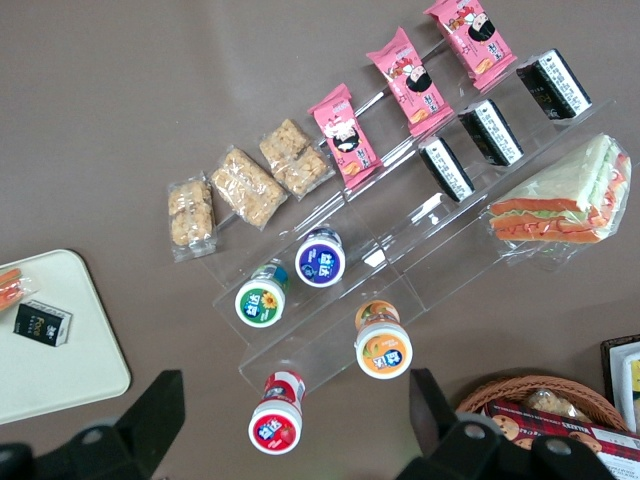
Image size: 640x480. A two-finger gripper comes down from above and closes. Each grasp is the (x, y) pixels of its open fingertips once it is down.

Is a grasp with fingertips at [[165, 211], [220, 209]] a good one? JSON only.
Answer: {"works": true}

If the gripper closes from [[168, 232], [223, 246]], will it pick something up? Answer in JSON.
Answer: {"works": true}

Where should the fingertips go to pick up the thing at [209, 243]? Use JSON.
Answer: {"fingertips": [[165, 224], [219, 211]]}

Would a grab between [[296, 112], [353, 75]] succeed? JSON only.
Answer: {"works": false, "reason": "off_balance"}

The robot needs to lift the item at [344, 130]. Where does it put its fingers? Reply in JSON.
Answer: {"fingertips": [[324, 152], [368, 129]]}

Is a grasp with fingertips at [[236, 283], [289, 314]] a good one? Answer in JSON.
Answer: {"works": true}

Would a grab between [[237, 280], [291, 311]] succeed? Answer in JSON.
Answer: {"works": true}

